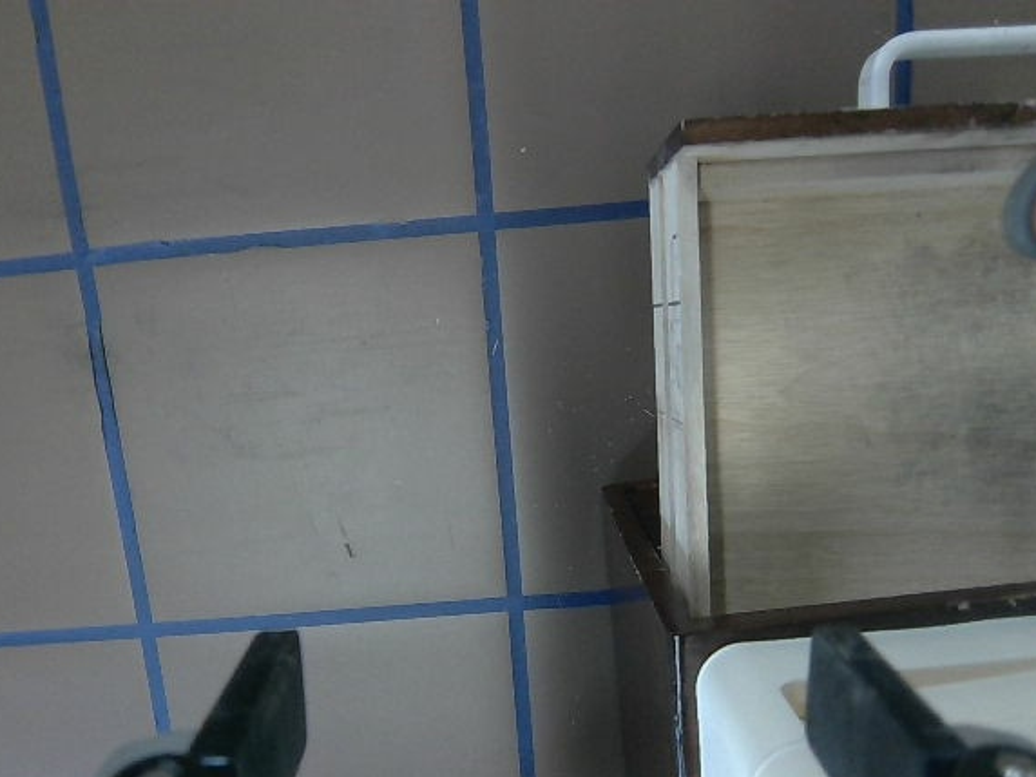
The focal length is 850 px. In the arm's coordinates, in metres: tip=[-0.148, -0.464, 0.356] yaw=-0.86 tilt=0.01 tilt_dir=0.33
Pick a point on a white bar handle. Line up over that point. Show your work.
White bar handle: pixel (1026, 37)
Going straight down, the gripper lands at: (524, 381)
Error right in the image ≈ 0.199 m
Error up in the image ≈ 0.155 m
Image right, in the arm's axes = (cos(yaw), sin(yaw)) = (cos(-0.86), sin(-0.86)) = (0.652, -0.758)
Image up, in the arm's axes = (-sin(yaw), cos(yaw)) = (0.758, 0.652)
Move = error right * image right + error up * image up = 0.199 * (0.652, -0.758) + 0.155 * (0.758, 0.652) = (0.247, -0.050) m
Goal = tip + move = (-0.148, -0.464) + (0.247, -0.050) = (0.099, -0.514) m
Distance to move = sqrt(0.247^2 + (-0.050)^2) = 0.252 m
Lined up before the move (within 0.02 m)? 0.252 >= 0.02, so no
